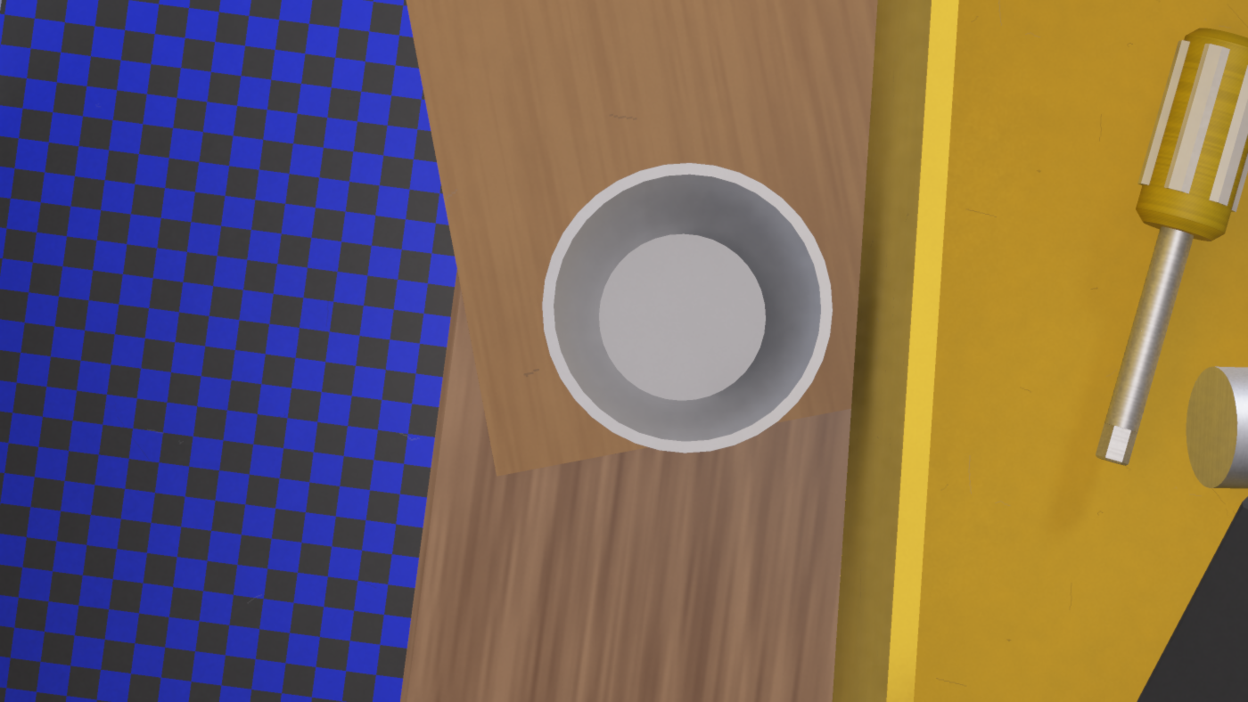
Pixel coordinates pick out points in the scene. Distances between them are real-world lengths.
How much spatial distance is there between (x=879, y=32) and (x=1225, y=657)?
11.58 inches

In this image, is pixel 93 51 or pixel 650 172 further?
pixel 93 51

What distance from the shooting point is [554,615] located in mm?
1148

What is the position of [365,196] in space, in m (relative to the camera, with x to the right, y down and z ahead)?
(-0.125, -0.075, 1.926)

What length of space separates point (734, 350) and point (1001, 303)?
78 mm

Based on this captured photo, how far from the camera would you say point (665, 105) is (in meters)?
1.151

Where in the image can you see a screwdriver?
(1181, 203)

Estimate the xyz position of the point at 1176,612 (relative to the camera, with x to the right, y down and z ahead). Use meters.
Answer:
(0.159, 0.075, 1.145)

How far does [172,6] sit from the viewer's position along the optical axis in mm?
1928

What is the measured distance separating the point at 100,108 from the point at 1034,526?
2.894 ft

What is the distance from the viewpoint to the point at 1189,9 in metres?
1.148

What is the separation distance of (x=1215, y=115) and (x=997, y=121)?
0.065m

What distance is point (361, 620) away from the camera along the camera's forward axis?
1.922 meters

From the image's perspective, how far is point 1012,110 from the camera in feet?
3.765

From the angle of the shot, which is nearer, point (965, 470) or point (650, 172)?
point (650, 172)

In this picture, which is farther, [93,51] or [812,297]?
[93,51]

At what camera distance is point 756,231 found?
110.1 centimetres

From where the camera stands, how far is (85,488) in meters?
1.923
